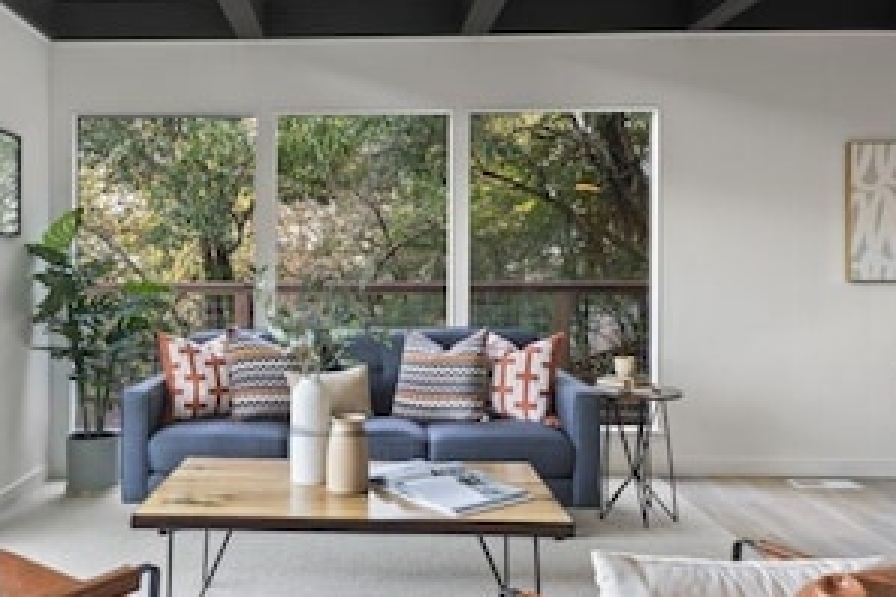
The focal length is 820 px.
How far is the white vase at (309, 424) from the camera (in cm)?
288.7
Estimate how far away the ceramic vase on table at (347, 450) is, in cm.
275.6
